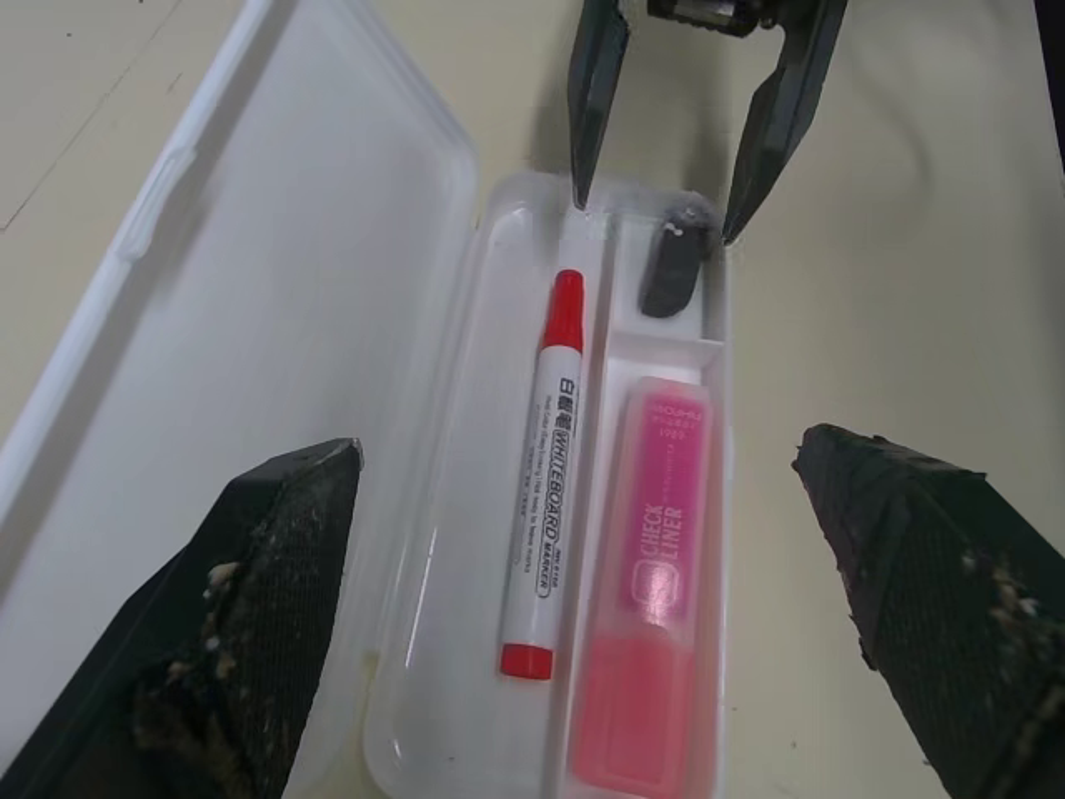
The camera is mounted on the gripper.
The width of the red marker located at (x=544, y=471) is 14 millimeters.
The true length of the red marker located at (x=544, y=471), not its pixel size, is 127 millimeters.
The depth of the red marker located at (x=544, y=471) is 186 millimeters.
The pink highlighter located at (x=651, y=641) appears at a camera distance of 167 millimeters.
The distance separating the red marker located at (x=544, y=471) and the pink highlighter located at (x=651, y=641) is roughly 53 millimeters.
